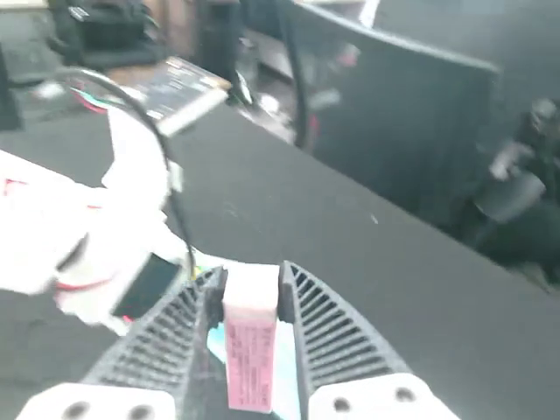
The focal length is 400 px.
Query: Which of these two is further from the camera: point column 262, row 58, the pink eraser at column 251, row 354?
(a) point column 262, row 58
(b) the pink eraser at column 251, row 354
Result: a
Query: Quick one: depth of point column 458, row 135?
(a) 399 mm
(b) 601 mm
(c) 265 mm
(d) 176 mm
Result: b
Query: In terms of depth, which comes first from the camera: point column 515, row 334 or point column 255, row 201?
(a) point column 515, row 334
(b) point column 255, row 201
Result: a
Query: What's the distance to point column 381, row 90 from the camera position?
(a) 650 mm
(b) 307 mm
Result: a
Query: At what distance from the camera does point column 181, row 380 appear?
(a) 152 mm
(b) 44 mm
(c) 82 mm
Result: c
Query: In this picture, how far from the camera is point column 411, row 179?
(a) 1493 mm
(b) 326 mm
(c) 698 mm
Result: c
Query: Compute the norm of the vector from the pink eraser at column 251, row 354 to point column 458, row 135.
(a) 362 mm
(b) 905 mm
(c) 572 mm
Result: c
